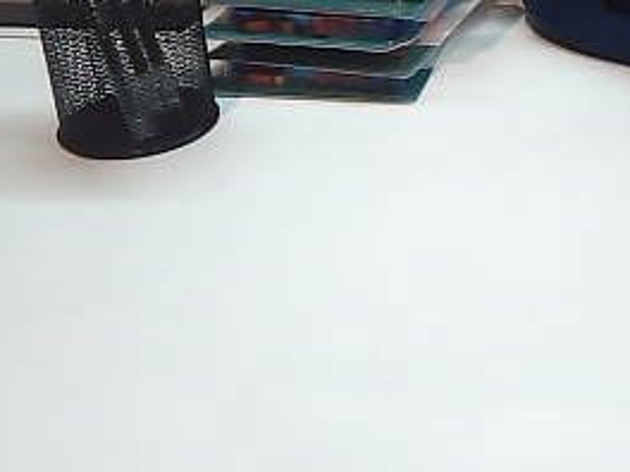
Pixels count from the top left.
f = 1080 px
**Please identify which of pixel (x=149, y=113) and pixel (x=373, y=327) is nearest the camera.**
Pixel (x=373, y=327) is nearer.

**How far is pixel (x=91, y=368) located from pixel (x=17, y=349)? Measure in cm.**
3.4 centimetres

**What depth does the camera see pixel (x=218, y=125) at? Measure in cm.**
About 58.9 centimetres from the camera.

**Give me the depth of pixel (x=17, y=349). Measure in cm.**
Its depth is about 43.4 centimetres.

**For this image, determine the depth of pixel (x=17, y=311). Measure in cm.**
It's about 45.5 centimetres away.

